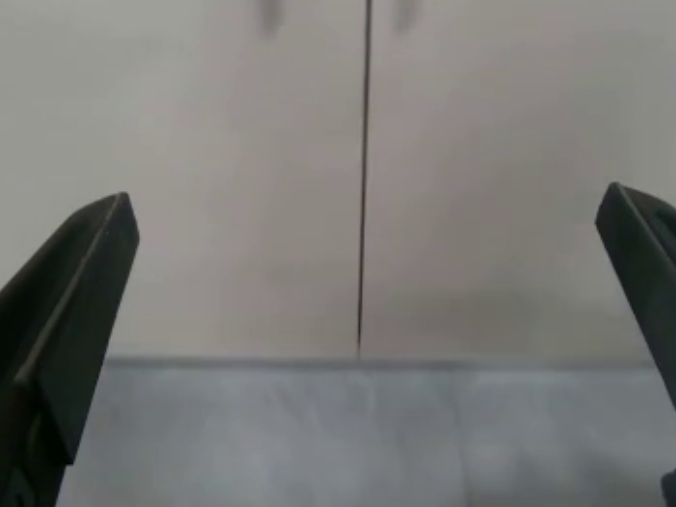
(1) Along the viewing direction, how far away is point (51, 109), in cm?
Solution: 44.6 cm
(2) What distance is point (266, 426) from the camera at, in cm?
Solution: 84.6 cm
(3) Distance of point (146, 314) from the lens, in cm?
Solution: 66.6 cm
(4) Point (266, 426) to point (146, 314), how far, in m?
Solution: 0.268 m
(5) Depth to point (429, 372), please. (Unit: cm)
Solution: 88.9 cm
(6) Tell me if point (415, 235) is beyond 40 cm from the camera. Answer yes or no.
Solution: yes
